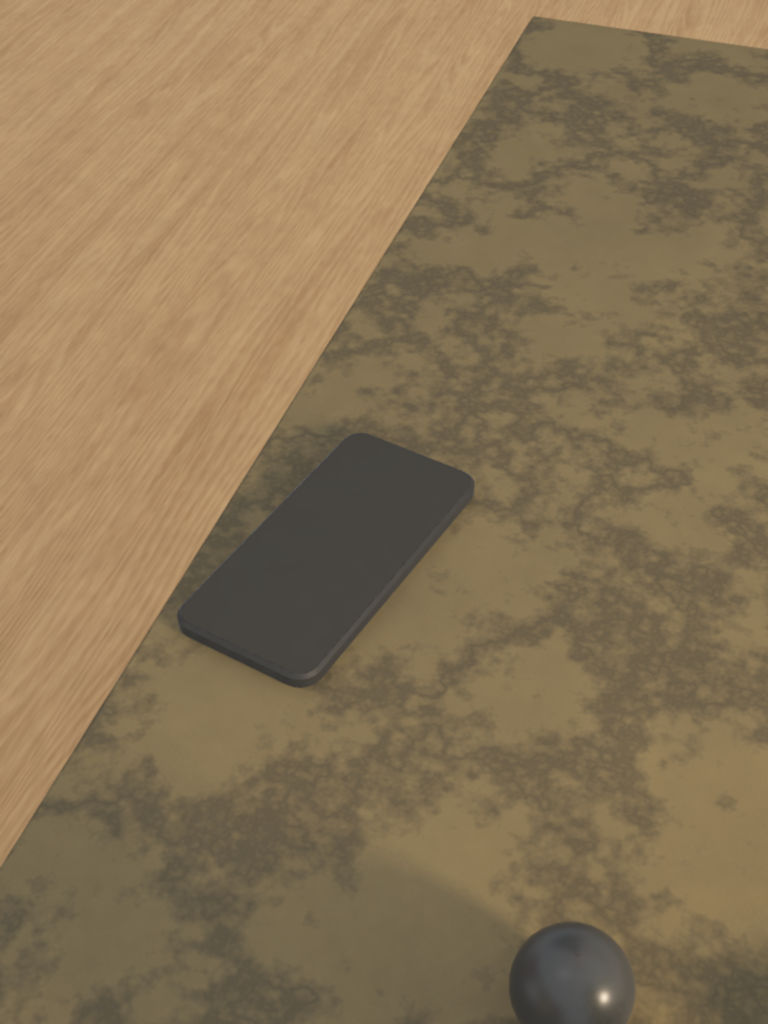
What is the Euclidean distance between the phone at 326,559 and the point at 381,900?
~161 mm
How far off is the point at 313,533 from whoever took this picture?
~628 mm
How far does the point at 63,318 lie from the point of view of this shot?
~2288 mm
